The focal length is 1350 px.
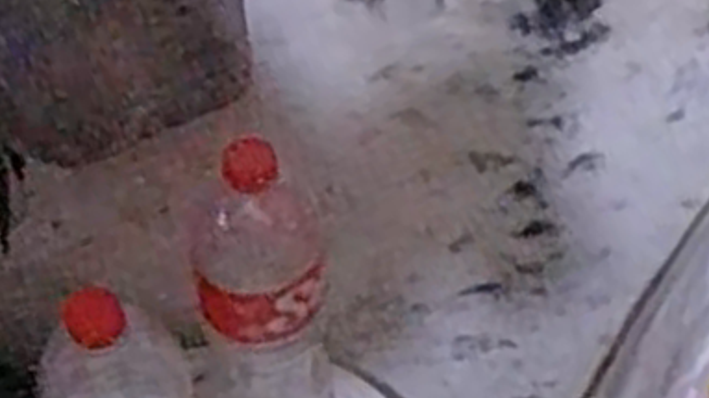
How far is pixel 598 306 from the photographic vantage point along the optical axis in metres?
1.047

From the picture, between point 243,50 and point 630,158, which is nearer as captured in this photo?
point 243,50

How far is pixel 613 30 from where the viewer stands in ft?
2.635

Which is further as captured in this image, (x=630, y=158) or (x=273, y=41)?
(x=630, y=158)

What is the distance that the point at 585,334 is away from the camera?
108.4 centimetres

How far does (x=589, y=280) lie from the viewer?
3.332 feet

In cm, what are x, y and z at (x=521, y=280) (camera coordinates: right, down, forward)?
(12.4, 6.1, 101.8)

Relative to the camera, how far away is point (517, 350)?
1105mm

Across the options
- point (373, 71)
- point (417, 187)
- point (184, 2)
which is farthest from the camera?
point (417, 187)

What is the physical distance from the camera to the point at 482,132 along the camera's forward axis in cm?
87.9

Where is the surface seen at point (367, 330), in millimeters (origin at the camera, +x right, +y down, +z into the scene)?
(10, 104, 1065)

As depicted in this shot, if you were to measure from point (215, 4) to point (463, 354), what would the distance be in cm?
45.2

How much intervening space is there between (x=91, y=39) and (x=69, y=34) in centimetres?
1.3

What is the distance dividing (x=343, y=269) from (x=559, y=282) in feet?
0.534

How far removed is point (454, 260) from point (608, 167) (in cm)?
14.1

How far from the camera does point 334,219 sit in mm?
954

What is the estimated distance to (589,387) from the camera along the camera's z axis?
45.13 inches

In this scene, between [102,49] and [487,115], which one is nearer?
[102,49]

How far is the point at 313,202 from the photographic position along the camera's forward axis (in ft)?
3.074

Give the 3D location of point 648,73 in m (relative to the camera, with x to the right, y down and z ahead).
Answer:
(0.176, -0.075, 0.830)

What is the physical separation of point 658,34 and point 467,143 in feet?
0.478

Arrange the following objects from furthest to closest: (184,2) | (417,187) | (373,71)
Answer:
(417,187)
(373,71)
(184,2)

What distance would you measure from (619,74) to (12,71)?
0.362 meters
